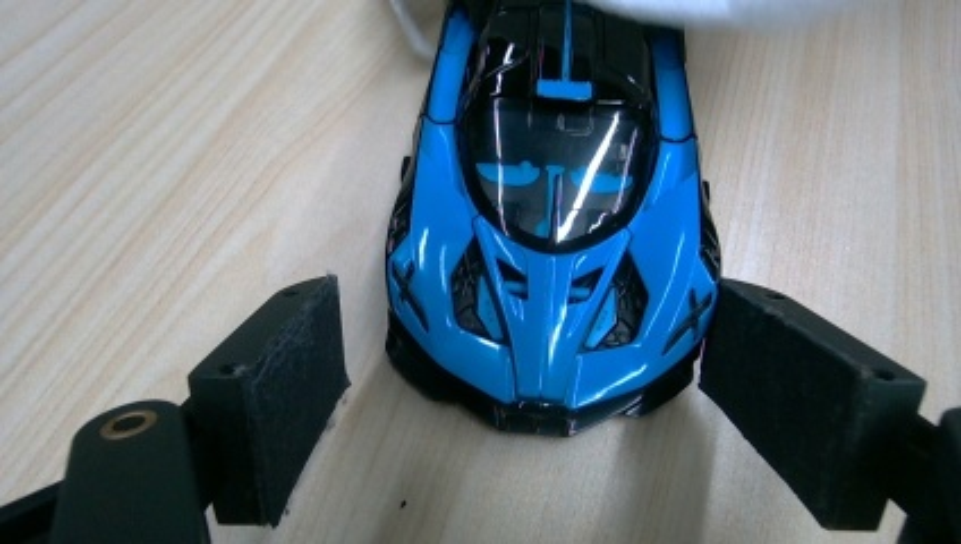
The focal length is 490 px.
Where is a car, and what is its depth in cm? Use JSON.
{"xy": [556, 250], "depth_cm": 10.0}
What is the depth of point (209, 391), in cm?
6.3
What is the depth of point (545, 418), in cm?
9.5
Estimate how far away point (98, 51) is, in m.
0.158
